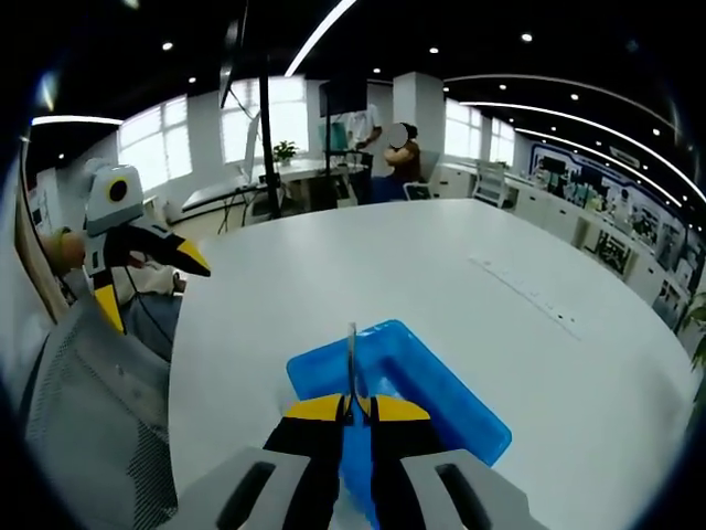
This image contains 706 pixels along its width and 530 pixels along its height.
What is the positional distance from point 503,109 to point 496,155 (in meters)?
1.347

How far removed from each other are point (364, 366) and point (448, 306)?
0.554 ft

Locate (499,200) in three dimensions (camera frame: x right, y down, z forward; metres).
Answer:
(1.674, -0.965, 2.234)

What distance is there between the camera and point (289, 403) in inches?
8.10

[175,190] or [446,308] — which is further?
[175,190]

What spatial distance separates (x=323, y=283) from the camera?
38.2 centimetres

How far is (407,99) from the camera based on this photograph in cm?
286.6

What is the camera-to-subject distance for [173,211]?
3.027 metres

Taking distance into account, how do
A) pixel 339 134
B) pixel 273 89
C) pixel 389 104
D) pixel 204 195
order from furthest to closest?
pixel 389 104 → pixel 273 89 → pixel 339 134 → pixel 204 195

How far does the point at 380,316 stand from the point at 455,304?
0.122 meters

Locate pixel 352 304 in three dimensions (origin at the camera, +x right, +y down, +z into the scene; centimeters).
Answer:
(-0.5, 3.1, 33.8)

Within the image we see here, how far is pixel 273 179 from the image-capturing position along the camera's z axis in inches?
30.10

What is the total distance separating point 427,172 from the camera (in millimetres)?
1907

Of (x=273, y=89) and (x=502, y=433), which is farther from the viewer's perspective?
(x=273, y=89)

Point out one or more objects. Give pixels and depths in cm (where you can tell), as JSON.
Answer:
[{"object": "tweezers", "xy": [351, 366]}, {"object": "container", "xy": [441, 403], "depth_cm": 18.6}]

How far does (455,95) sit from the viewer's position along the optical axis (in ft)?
11.283

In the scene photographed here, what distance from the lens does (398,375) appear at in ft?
0.756

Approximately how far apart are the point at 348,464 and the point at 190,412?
176 mm
